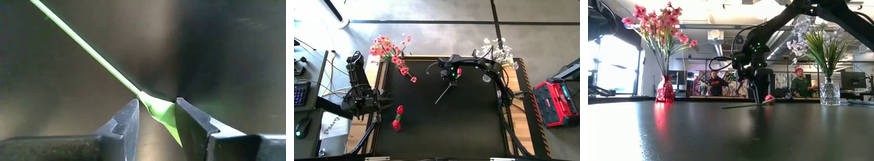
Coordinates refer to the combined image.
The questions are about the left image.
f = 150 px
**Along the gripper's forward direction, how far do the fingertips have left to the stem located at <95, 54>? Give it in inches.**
0.3 in

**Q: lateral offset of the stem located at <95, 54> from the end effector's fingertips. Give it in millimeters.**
left 47 mm

